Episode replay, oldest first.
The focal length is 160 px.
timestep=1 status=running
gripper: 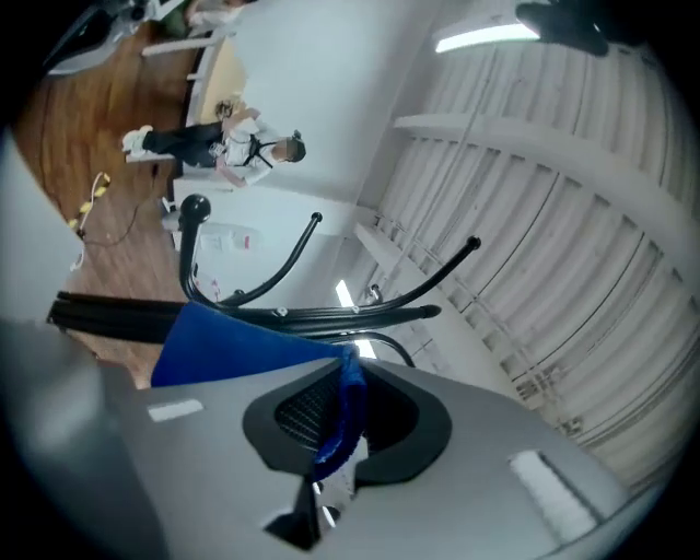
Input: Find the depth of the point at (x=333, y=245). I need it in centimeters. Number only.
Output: 288
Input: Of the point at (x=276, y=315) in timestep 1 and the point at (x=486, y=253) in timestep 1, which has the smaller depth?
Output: point at (x=276, y=315) in timestep 1
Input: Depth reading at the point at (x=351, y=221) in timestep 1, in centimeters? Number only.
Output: 249
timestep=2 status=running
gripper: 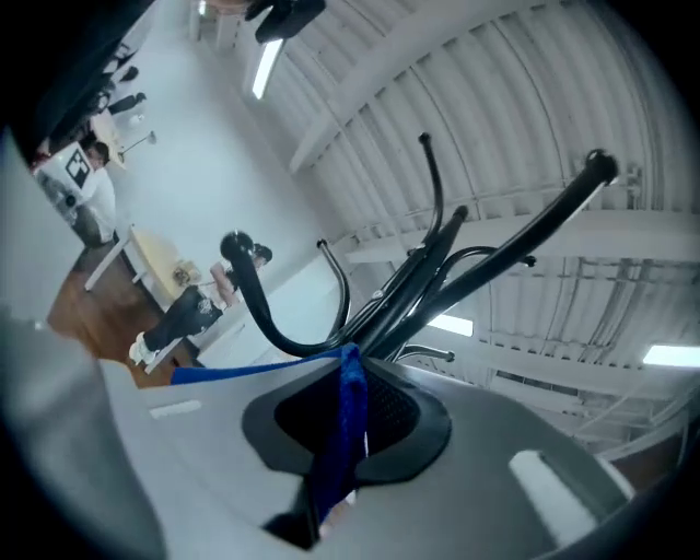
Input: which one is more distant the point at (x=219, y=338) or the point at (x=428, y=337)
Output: point at (x=428, y=337)
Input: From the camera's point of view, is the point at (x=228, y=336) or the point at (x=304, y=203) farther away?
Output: point at (x=304, y=203)
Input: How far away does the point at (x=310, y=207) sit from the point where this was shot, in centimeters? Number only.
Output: 237
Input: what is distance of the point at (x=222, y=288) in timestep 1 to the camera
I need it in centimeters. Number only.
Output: 262
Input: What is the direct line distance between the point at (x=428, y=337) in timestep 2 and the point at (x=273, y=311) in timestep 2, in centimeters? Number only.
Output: 259
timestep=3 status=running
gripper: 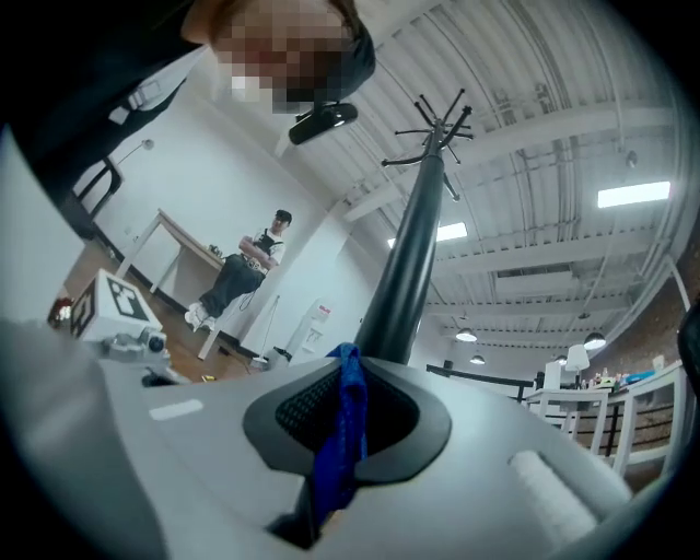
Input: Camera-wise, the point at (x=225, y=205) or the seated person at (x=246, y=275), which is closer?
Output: seated person at (x=246, y=275)
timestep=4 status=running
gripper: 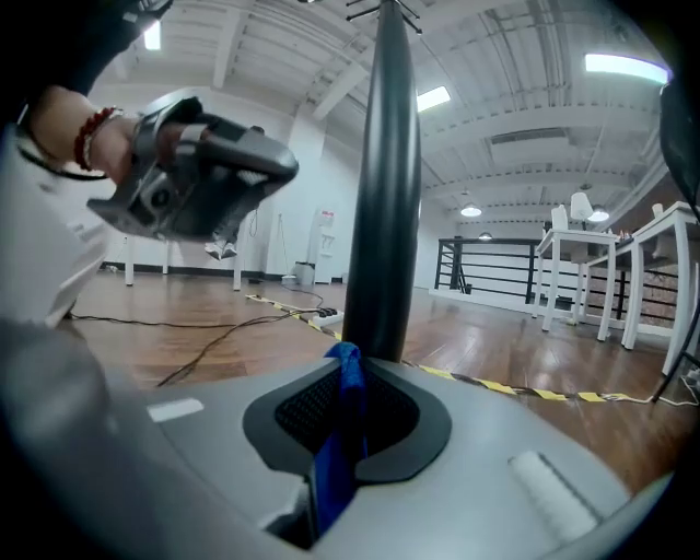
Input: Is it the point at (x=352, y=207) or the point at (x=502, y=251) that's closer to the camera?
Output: point at (x=352, y=207)
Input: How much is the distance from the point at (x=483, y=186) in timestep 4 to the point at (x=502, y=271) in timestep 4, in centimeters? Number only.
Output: 332
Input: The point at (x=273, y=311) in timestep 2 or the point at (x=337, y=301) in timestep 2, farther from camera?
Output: point at (x=337, y=301) in timestep 2
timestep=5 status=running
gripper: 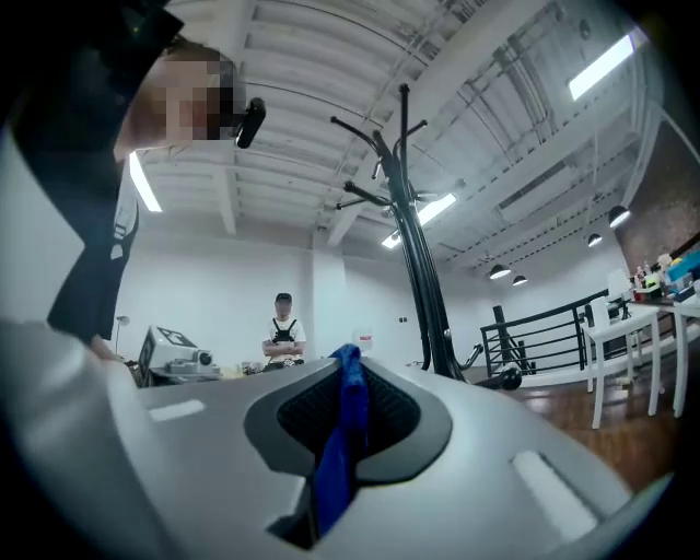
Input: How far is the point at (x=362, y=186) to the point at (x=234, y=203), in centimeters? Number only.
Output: 170
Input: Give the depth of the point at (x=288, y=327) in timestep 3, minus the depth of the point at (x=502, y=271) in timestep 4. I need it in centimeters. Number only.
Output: -256
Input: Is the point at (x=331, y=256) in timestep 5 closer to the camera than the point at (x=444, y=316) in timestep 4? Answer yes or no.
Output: no
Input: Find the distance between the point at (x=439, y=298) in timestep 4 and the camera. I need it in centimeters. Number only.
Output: 225
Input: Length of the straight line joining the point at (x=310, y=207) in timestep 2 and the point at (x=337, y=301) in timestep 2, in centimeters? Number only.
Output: 160
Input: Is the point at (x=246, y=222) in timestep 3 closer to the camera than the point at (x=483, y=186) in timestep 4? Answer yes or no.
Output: yes
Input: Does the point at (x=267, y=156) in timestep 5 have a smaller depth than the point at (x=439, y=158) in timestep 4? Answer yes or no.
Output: yes
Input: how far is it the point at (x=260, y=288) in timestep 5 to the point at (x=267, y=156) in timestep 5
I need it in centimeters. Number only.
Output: 171
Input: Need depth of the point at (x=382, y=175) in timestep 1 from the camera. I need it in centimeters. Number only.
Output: 221
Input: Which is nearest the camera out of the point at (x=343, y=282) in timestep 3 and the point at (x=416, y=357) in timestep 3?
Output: point at (x=343, y=282) in timestep 3
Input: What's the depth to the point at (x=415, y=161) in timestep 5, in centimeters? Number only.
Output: 171
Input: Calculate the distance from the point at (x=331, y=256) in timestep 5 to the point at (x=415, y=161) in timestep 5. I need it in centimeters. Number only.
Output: 187
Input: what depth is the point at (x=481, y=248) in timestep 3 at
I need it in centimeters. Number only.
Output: 247
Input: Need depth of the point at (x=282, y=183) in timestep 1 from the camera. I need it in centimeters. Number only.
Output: 193
